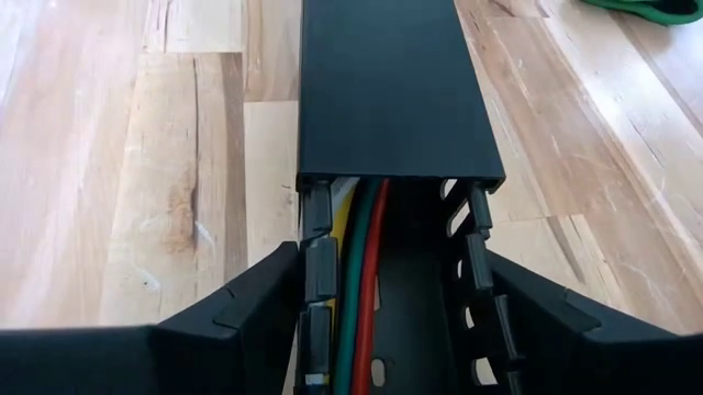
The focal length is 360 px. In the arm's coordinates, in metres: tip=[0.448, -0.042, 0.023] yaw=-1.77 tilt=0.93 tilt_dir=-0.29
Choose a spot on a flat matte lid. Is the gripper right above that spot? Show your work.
Flat matte lid: pixel (395, 88)
Spot straight below the gripper: (387, 263)
Gap right in the image ≈ -0.004 m
Gap up in the image ≈ 0.034 m
Image right, in the arm's axes = (cos(yaw), sin(yaw)) = (cos(-1.77), sin(-1.77)) = (-0.198, -0.980)
Image up, in the arm's axes = (-sin(yaw), cos(yaw)) = (0.980, -0.198)
Move = gap right · image right + gap up · image up = -0.004 · (-0.198, -0.980) + 0.034 · (0.980, -0.198) = (0.034, -0.003) m
Target = tip + move = (0.448, -0.042) + (0.034, -0.003) = (0.482, -0.045) m
Length of the move = √(0.034² + (-0.003)²) = 0.034 m
Lined up (within 0.02 m)? 0.034 ≥ 0.02, so no
